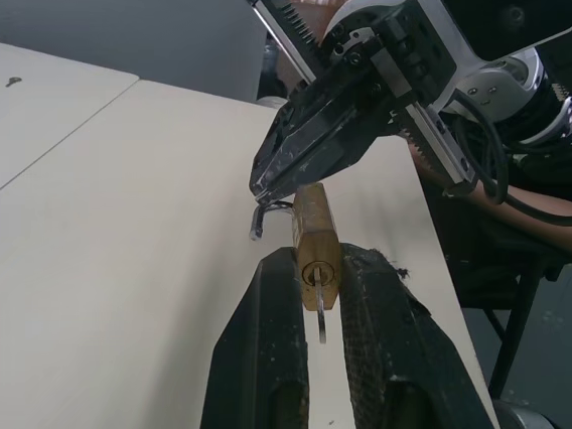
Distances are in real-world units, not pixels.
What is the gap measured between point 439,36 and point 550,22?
3.4 centimetres

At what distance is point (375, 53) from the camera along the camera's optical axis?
140 mm

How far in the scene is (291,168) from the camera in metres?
0.140

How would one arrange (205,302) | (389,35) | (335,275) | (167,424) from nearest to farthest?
(335,275) → (389,35) → (167,424) → (205,302)

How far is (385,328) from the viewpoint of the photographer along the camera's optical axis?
6.5 centimetres

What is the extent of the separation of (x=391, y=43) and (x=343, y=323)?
0.099m

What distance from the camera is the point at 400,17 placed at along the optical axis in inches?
5.39

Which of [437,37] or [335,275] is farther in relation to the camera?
[437,37]

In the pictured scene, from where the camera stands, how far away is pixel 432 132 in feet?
0.503

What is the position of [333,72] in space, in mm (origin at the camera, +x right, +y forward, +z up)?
(18, 148, 53)

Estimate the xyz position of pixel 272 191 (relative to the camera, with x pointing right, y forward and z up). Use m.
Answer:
(-0.005, 0.137, 0.008)

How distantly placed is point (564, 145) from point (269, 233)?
0.226m

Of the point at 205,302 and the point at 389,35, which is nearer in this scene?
the point at 389,35

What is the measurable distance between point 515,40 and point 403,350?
12.1cm

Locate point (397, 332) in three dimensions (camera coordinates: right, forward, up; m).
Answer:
(0.018, 0.065, -0.019)

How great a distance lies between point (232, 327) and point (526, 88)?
0.246 meters

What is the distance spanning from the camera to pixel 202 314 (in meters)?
0.256

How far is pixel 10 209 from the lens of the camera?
293 millimetres

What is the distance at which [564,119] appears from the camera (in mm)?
261

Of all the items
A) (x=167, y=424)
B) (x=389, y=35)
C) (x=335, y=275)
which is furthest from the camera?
(x=167, y=424)

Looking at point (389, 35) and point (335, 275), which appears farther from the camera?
point (389, 35)

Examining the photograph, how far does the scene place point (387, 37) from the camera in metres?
0.136
